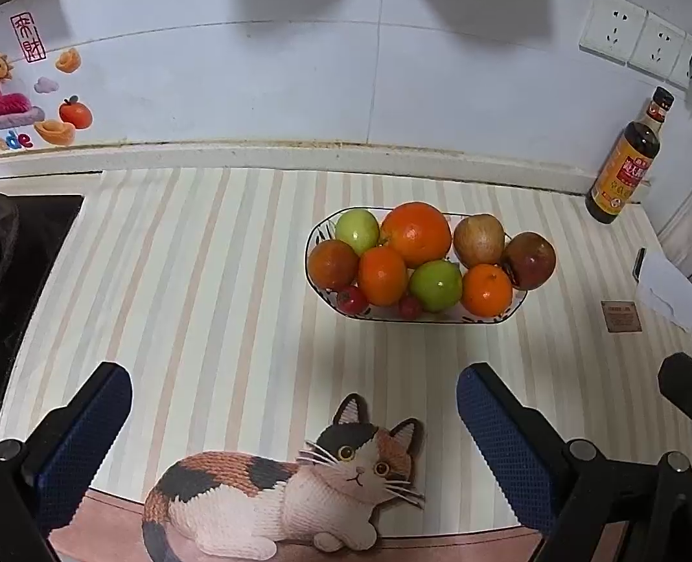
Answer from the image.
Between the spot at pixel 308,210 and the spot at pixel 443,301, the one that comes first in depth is the spot at pixel 443,301.
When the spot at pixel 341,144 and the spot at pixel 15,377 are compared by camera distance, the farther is the spot at pixel 341,144.
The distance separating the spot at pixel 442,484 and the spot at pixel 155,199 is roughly 507 mm.
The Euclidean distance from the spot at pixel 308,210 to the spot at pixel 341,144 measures 105 mm.
